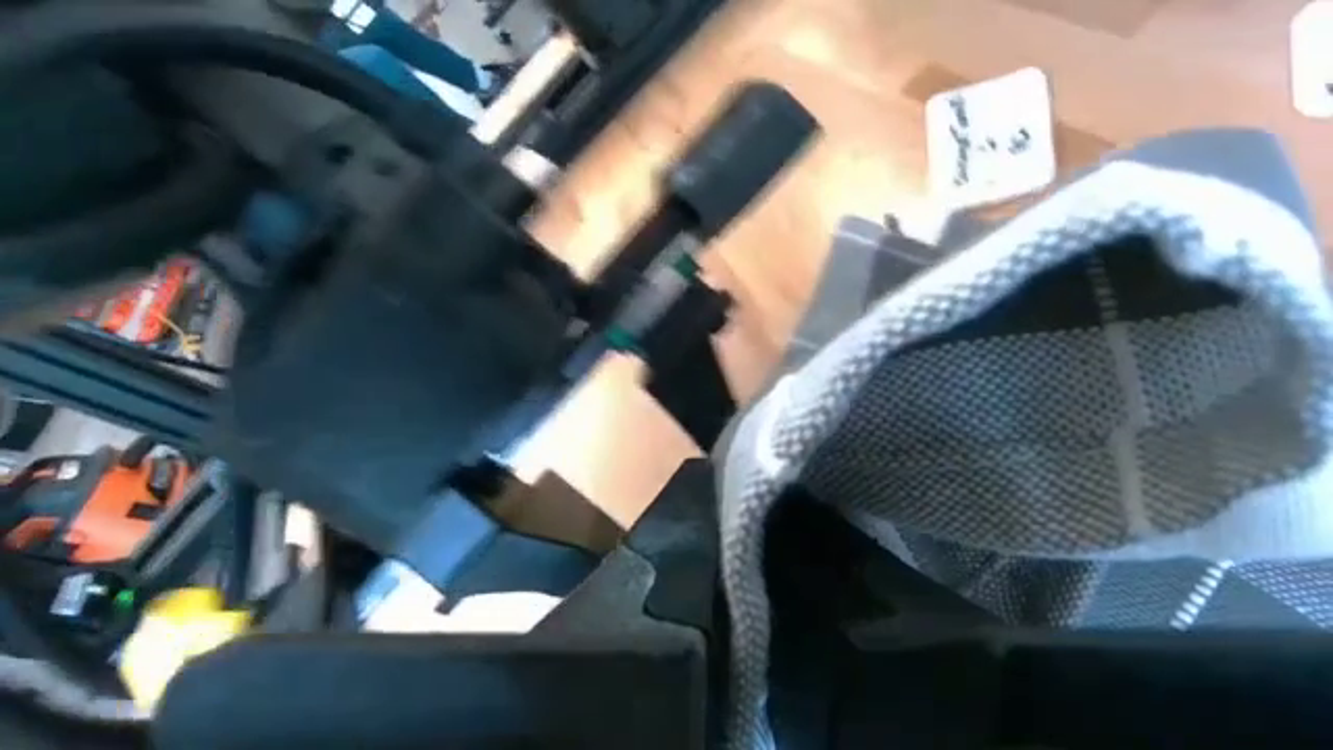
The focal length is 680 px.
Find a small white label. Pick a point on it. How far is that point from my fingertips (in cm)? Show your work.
Where the fingertips would meet: at (728, 491), depth ~ 10.9 cm
Small white label: at (988, 117), depth ~ 21.7 cm
Forward = object depth - fingertip depth = 21.7 - 10.9 = 10.8 cm
Right of the fingertips ~ 9.5 cm
Down from the fingertips ~ -10.2 cm
Distance = sqrt(forward**2 + right**2 + down**2) = sqrt(10.8**2 + 9.5**2 + (-10.2)**2) = 17.6 cm
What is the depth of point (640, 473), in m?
0.250
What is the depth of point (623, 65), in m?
0.380
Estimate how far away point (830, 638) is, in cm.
6.7
